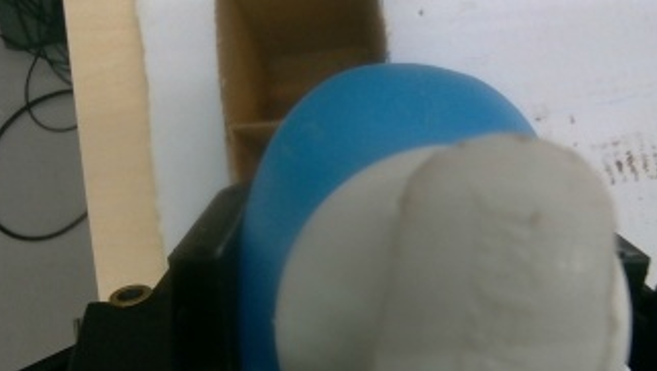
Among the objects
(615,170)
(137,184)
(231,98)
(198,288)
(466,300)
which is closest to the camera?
(466,300)

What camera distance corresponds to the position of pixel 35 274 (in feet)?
3.84

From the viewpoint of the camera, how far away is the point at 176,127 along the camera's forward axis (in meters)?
0.45

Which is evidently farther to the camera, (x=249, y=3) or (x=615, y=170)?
(x=615, y=170)

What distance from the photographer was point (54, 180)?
117.7 centimetres

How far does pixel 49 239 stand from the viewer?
117.0 centimetres

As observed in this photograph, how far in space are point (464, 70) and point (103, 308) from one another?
15.92 inches

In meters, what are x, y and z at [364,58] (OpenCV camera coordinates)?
(0.034, -0.121, 0.423)

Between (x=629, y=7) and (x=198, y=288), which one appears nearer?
(x=198, y=288)

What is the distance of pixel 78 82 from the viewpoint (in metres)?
0.47

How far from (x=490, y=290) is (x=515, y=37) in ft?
1.38

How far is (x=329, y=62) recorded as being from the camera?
1.396 ft

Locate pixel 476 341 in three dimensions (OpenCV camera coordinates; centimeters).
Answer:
(1.9, 2.0, 5.5)

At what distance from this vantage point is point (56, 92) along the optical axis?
3.895 ft

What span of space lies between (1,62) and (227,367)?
1.46 m

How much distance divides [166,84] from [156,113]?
0.099 feet

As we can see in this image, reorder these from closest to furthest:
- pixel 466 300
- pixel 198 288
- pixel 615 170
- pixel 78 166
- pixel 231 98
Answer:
pixel 466 300 → pixel 198 288 → pixel 231 98 → pixel 615 170 → pixel 78 166

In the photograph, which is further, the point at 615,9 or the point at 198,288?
the point at 615,9

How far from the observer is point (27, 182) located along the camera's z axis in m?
1.19

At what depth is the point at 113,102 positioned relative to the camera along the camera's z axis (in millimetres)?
463

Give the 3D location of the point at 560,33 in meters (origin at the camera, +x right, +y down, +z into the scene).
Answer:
(0.219, -0.144, 0.412)

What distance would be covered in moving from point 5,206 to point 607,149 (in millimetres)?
1364
